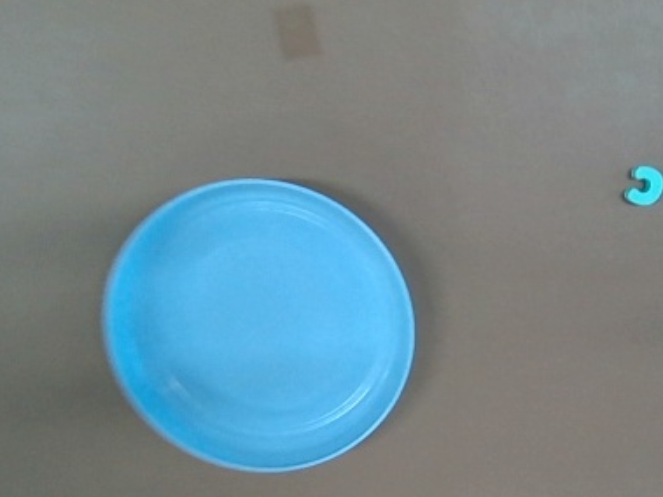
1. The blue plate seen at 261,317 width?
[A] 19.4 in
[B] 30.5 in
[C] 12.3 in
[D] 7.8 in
[D] 7.8 in
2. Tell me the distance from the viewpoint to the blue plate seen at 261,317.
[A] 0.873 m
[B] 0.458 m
[B] 0.458 m
